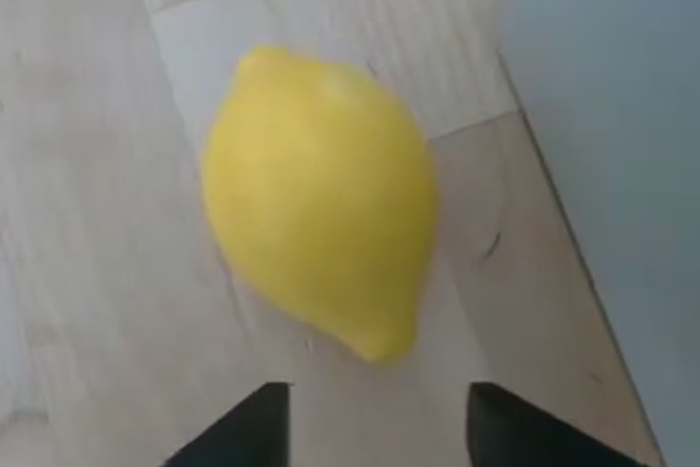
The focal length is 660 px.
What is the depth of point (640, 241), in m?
0.112
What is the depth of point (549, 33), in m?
0.119
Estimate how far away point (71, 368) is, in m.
0.142
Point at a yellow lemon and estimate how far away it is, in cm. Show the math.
Pixel: (316, 162)
Opposite edges: (295, 315), (344, 65)
Size in the image = sqrt((344 - 295)^2 + (315 - 65)^2) = 255 px
Actual size ≈ 4.4 cm
Distance from the camera = focal length * actual size / size in the image = 660 * 4.4 / 255 = 11.4 cm
